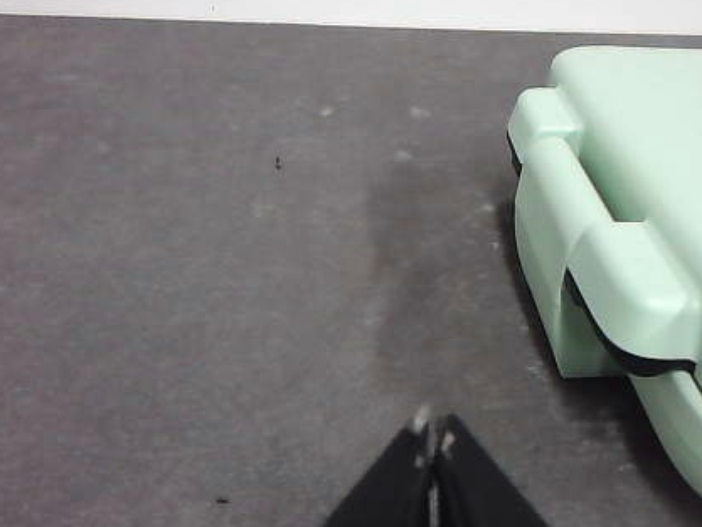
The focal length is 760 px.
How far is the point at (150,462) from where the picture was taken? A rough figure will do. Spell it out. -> two hundred seventy-two millimetres
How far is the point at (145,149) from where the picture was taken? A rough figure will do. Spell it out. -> four hundred seventy-three millimetres
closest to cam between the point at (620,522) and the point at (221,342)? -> the point at (620,522)
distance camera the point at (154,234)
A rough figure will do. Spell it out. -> three hundred ninety-four millimetres
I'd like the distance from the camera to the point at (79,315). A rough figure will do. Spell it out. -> three hundred thirty-nine millimetres
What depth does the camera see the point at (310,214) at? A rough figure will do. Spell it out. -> four hundred twelve millimetres
